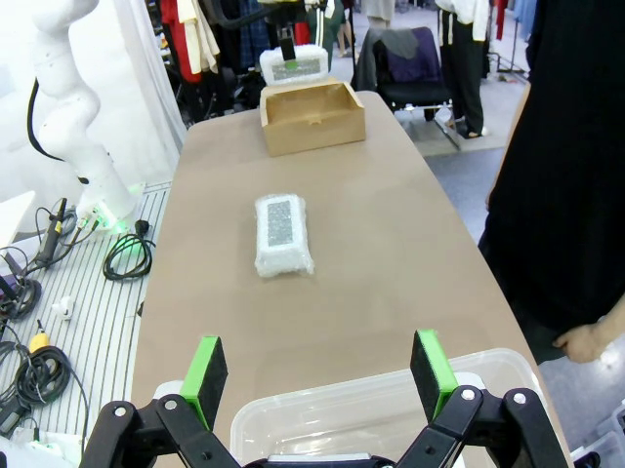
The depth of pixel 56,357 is 62.8 cm.
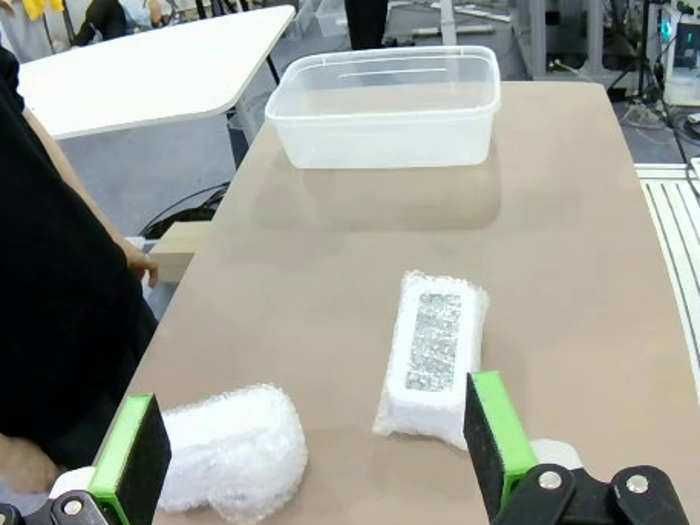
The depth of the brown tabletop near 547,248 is 63.2 cm.
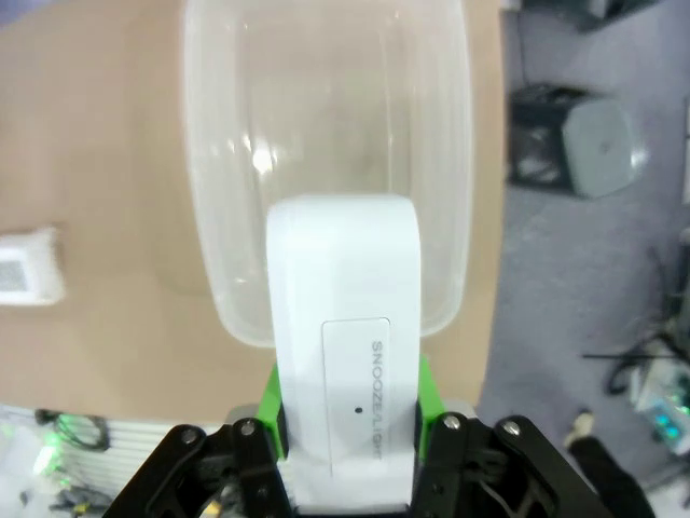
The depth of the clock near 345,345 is 11.0 cm.
